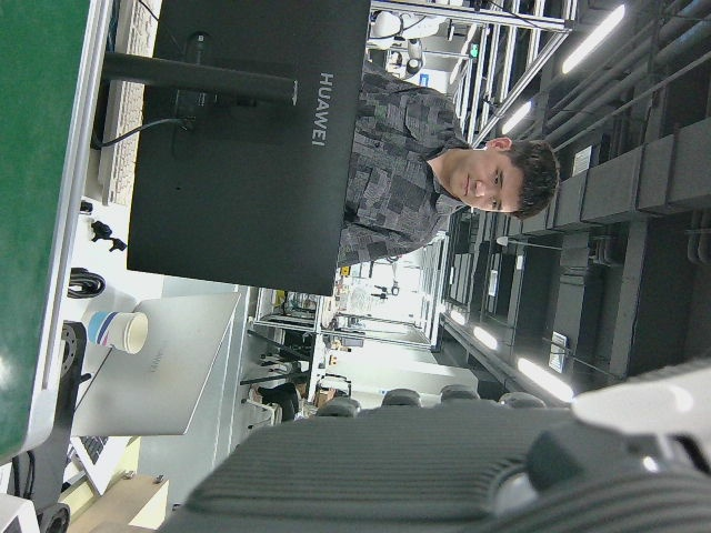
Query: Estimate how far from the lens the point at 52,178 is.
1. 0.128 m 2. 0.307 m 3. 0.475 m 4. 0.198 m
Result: 2
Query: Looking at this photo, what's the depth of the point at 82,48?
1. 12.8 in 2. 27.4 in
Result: 1
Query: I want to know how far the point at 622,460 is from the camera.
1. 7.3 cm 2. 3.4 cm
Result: 1
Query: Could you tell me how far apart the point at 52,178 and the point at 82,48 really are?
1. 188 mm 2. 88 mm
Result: 2
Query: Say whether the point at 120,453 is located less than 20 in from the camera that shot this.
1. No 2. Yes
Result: 1
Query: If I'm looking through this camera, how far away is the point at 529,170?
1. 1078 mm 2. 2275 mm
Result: 1
